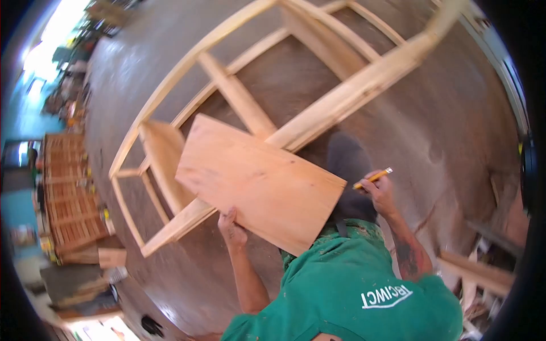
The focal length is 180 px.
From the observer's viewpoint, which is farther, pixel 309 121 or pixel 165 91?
pixel 165 91

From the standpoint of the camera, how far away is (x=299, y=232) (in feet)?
1.474

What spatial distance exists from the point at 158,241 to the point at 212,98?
2.568 feet

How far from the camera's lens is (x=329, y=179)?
423 millimetres

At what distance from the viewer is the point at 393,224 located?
0.336m

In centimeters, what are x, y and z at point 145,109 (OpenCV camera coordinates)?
(-56.8, -30.2, 63.5)

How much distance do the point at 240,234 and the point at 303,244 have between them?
0.182 meters

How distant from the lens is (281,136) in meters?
0.474

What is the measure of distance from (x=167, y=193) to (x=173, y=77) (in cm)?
49.0

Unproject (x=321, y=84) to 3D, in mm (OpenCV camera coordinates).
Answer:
(252, -406, 695)

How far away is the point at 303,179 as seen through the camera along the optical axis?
17.37 inches

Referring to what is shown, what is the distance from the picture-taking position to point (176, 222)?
61.9 cm

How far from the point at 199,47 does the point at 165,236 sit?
830 mm

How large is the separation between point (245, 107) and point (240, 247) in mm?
437

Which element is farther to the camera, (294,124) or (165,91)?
(165,91)

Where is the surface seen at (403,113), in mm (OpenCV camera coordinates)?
(667, -293, 619)

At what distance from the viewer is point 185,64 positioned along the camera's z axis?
0.561 m

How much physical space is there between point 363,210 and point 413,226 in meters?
0.475

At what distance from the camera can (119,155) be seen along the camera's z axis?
72.6cm

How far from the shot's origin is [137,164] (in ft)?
3.616
